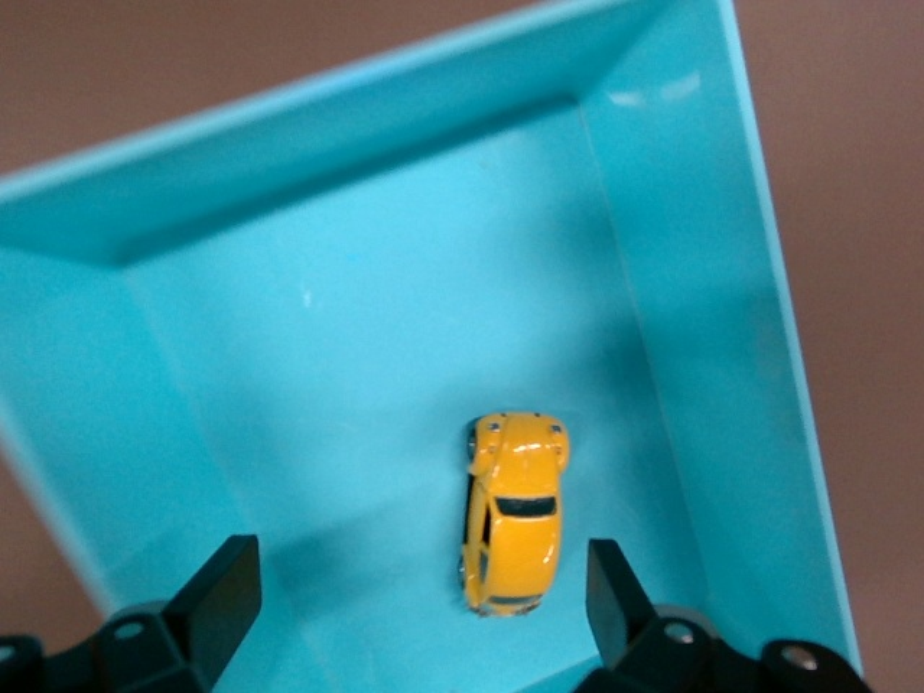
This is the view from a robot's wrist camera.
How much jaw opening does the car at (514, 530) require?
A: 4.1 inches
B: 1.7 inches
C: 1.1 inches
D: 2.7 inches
B
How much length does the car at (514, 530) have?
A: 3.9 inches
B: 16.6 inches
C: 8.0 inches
A
